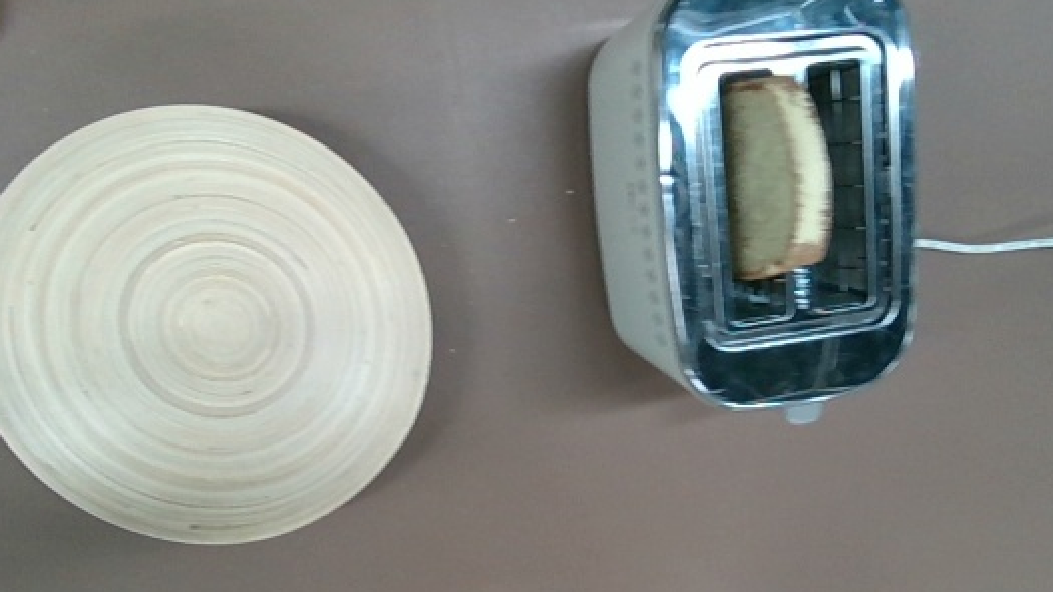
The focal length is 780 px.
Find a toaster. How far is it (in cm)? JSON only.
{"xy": [797, 338], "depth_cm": 45.1}
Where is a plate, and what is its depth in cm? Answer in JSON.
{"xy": [199, 326], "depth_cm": 55.2}
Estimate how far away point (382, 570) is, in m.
0.621
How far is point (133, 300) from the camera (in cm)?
53.9
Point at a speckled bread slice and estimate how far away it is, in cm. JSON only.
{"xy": [775, 137], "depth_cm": 39.8}
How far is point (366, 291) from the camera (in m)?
0.546
